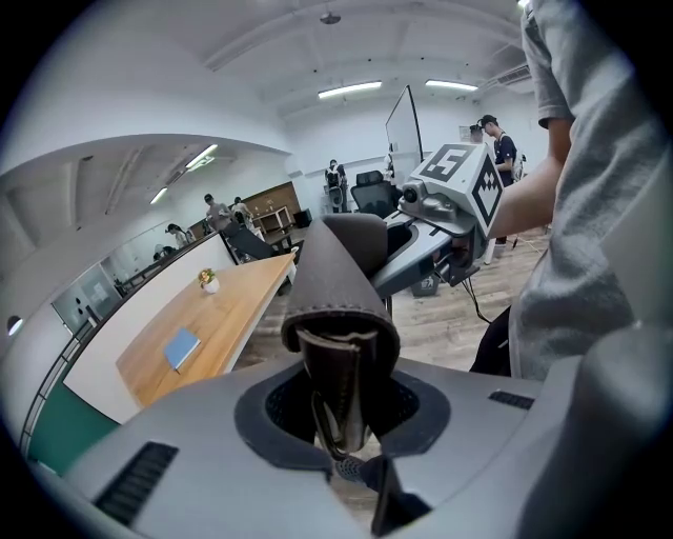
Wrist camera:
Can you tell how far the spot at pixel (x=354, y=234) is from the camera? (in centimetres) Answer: The depth is 13.3 cm.
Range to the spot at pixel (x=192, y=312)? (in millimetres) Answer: Roughly 669 mm from the viewpoint.
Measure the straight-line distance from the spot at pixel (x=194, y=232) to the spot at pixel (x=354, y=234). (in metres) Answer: About 7.512 m, straight-line.
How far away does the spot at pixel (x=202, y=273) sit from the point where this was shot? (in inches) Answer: Estimated at 29.7 in.
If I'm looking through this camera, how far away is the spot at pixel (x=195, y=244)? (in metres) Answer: About 1.187 m.
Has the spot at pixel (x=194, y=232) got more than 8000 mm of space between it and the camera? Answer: No.
